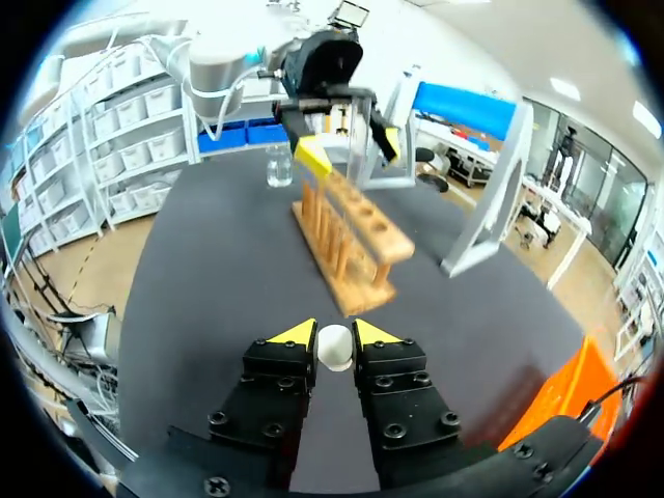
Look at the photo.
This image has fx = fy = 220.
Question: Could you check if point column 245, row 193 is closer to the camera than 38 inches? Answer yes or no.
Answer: Yes

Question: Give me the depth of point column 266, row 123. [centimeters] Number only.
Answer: 185.3

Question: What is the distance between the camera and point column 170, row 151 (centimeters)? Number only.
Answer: 134.1

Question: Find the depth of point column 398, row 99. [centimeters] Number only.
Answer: 33.8

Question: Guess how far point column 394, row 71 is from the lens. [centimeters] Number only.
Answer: 207.4

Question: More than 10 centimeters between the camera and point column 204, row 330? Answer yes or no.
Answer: Yes

